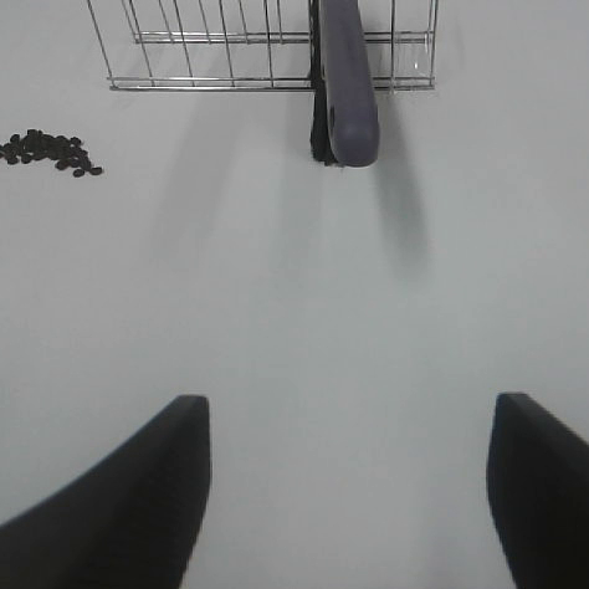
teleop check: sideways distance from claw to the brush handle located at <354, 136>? Right 0.8 centimetres
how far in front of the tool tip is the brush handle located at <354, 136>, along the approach 24.2 centimetres
